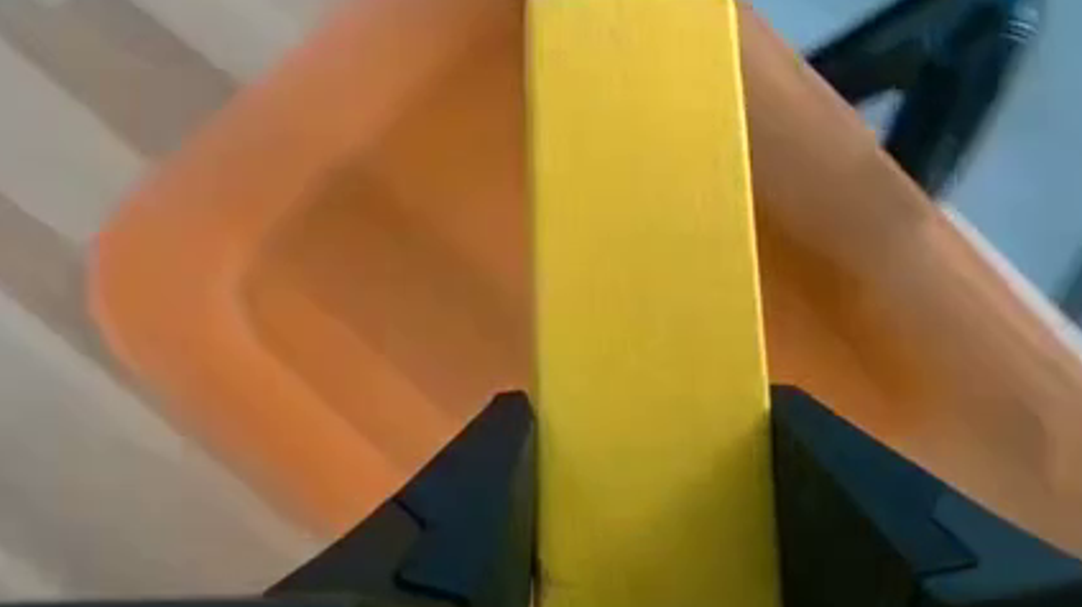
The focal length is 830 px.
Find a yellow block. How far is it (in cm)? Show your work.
Pixel: (659, 592)
Edges: (537, 346), (762, 343)
Size in pixels = √((762 − 537)² + (346 − 343)²) = 225 px
Real size ≈ 2.7 cm
Depth = focal length × real size ÷ size in pixels = 830 × 2.7 ÷ 225 = 10.0 cm
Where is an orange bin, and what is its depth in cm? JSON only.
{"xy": [312, 279], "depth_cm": 20.9}
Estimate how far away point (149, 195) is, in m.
0.14
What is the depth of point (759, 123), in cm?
19.1
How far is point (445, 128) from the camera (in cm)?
21.7
